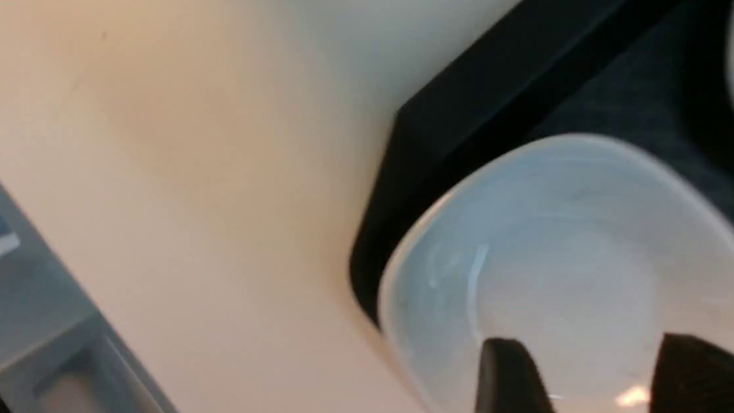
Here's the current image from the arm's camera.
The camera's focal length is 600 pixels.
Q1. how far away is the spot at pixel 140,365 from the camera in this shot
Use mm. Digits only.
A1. 283

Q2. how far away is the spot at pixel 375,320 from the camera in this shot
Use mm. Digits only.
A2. 254

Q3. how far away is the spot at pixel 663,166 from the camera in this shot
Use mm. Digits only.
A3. 236

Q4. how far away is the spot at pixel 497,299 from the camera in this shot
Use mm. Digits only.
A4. 246

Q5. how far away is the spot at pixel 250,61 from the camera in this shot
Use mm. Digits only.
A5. 276

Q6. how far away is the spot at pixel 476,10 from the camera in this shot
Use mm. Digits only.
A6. 257

